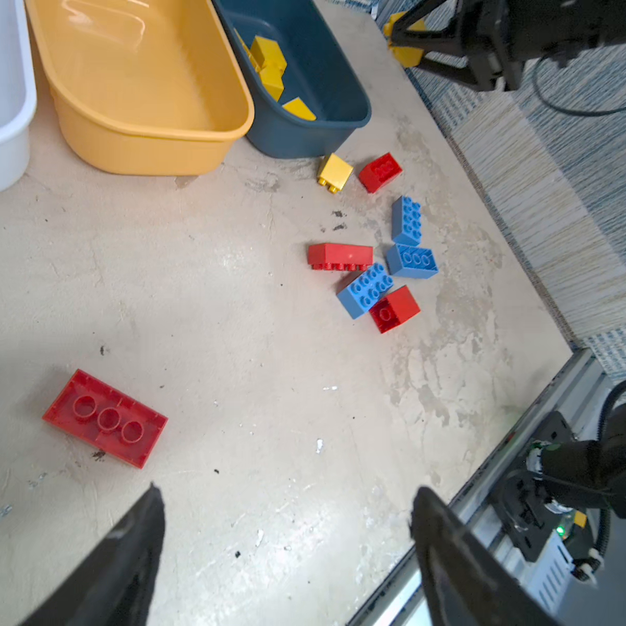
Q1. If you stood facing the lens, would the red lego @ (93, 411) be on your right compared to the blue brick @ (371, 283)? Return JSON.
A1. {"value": "yes"}

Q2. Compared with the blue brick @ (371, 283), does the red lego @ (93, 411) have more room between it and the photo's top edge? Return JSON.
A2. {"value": "yes"}

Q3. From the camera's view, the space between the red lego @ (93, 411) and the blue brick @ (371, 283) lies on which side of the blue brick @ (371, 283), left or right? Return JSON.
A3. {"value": "left"}

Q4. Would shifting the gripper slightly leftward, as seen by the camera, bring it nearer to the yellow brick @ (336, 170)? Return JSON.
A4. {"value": "no"}

